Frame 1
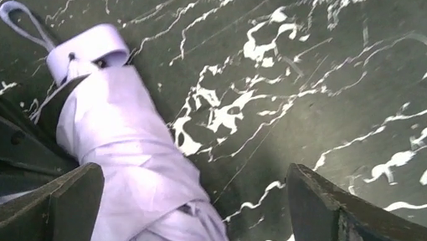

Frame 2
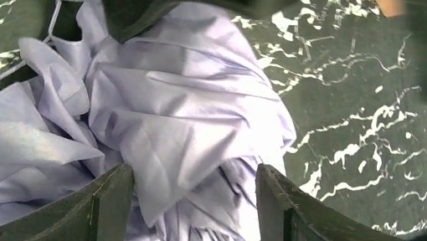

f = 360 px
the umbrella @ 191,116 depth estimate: 15 cm.
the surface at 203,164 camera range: 14 cm.
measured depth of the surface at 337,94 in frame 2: 29 cm.
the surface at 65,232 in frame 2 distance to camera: 8 cm.
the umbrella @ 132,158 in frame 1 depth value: 21 cm.
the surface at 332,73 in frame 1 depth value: 25 cm.
